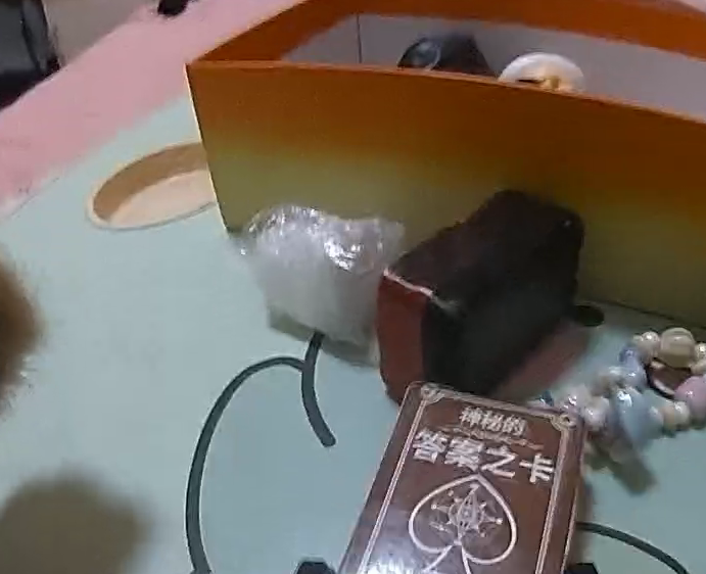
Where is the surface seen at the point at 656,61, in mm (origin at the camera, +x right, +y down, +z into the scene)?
(118, -99, 226)

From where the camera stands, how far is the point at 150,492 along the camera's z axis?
5.65 inches

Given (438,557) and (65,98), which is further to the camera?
(65,98)

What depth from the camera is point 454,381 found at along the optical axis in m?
0.14

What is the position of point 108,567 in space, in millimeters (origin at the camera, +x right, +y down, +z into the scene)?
(-59, 61, 128)

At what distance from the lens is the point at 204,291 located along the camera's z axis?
0.666 ft

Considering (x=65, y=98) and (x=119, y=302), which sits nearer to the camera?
(x=119, y=302)

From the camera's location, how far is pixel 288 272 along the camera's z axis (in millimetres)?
165

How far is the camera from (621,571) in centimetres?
11.0

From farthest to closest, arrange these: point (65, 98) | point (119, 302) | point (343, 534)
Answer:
point (65, 98) > point (119, 302) > point (343, 534)

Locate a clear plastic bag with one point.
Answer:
[318, 262]

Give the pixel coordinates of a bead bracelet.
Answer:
(661, 374)

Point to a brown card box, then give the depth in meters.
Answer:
(470, 518), 0.102 meters

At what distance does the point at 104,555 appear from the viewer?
132 mm

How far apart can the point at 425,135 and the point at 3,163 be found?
720mm

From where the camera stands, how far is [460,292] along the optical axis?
13.0 cm

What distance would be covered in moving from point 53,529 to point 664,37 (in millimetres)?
268

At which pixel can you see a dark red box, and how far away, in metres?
(481,307), 0.131 metres

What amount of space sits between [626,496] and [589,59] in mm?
185

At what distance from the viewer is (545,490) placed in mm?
105

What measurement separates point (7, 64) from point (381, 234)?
63.50 inches
